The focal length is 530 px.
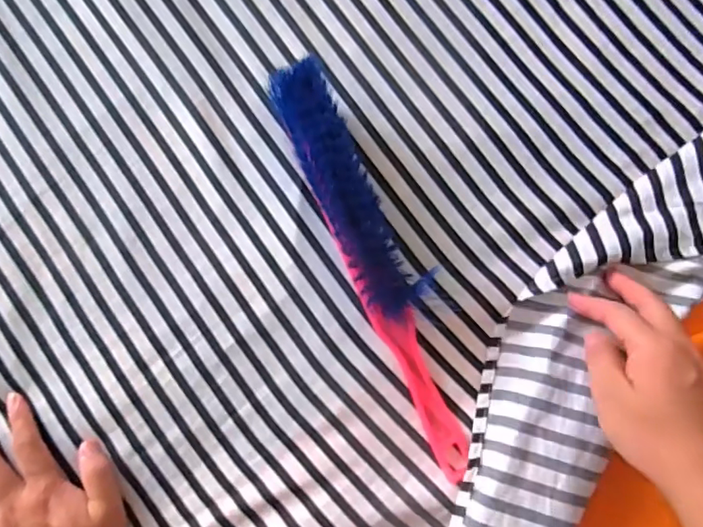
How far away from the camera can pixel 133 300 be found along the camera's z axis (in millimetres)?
436

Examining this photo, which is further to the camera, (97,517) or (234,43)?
(234,43)

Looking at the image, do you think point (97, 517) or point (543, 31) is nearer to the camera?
point (97, 517)

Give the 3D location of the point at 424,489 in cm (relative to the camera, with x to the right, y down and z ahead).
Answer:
(5.7, 17.7, 41.5)

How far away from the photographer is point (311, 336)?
1.432 feet

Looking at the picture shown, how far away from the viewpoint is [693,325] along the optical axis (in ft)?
1.409

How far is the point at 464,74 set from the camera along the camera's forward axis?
451 millimetres

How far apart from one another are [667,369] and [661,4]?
31.8 cm

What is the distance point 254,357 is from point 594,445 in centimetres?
26.8

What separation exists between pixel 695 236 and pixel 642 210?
1.72 inches

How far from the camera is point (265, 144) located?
453 millimetres

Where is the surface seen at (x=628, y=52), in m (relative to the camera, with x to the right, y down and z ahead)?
(0.232, -0.177, 0.447)

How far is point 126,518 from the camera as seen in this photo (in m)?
0.421

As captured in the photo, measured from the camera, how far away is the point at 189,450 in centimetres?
42.8

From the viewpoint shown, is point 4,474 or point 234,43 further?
point 234,43

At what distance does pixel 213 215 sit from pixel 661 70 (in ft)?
1.305

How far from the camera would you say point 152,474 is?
42.6 centimetres

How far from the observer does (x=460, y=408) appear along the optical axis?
427 millimetres

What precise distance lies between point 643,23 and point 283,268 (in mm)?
367

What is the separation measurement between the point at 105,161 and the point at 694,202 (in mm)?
486

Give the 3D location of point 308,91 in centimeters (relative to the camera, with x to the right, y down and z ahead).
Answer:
(-3.4, -13.4, 41.2)
